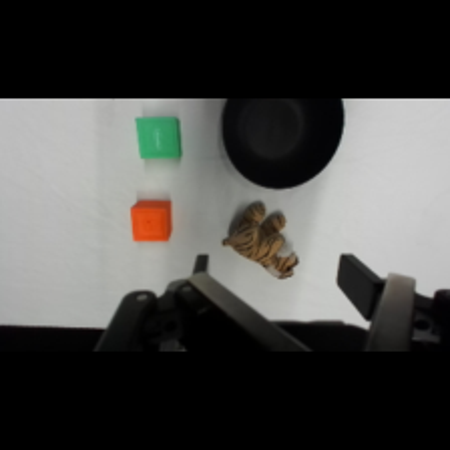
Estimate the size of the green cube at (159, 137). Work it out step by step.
Actual size ≈ 5.6 cm
Opposite edges: (139, 137), (179, 137)
Size in the image = 179 - 139 = 40 px
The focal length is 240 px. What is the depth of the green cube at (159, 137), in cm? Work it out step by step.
Depth = focal length * actual size / size in the image = 240 * 5.6 / 40 = 33.6 cm
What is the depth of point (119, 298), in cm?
47.6
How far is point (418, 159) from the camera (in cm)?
43.9
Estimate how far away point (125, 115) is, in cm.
37.9
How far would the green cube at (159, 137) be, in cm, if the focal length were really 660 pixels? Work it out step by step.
Depth = focal length * actual size / size in the image = 660 * 5.6 / 40 = 92.4 cm
